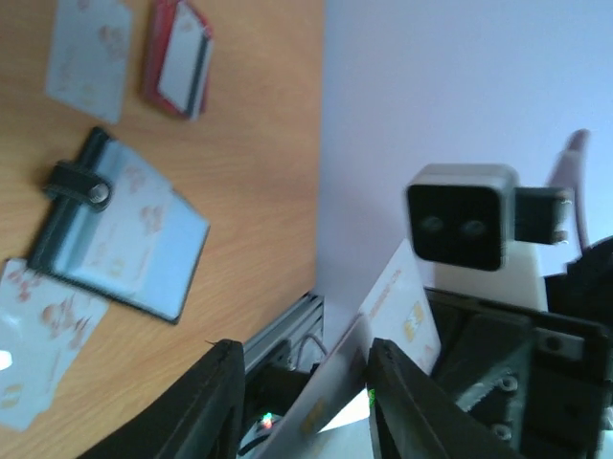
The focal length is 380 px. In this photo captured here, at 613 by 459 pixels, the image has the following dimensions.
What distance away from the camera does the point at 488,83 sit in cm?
66.8

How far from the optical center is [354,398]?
7.8 cm

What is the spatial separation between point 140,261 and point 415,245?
20.4 centimetres

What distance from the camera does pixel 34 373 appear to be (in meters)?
0.221

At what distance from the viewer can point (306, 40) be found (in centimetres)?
63.1

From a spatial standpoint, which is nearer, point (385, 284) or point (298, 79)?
point (385, 284)

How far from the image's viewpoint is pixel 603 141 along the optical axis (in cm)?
62.0

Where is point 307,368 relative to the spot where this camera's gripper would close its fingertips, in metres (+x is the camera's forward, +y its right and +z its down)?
(0.656, 0.008, 0.251)

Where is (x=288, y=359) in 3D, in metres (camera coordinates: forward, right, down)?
(0.615, -0.024, 0.218)

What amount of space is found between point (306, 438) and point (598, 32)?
0.802 meters

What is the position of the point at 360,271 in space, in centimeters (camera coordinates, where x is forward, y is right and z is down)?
(78.3, 11.9, 9.3)

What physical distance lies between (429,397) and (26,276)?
23.4cm

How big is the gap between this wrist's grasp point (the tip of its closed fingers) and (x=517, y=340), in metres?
0.095

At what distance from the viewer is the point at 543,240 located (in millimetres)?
152

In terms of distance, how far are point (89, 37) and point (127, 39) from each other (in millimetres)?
35

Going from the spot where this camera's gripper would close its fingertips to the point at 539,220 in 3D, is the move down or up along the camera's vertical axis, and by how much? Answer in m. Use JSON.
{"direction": "up", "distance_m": 0.036}

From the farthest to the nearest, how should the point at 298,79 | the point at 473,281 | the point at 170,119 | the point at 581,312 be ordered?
the point at 298,79, the point at 170,119, the point at 581,312, the point at 473,281

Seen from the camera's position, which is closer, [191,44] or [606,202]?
[191,44]

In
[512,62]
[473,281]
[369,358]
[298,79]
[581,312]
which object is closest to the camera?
[369,358]

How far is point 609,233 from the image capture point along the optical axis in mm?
632

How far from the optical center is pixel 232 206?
432mm

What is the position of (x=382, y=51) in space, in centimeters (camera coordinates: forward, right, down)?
(72.1, 15.3, -34.0)

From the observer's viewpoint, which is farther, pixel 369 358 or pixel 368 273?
pixel 368 273

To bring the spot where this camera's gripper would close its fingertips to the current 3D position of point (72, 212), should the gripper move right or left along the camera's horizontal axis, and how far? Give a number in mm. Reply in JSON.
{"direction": "left", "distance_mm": 144}

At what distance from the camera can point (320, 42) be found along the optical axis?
699mm

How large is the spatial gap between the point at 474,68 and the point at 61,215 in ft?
2.291

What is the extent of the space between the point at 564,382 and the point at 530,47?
2.220 ft
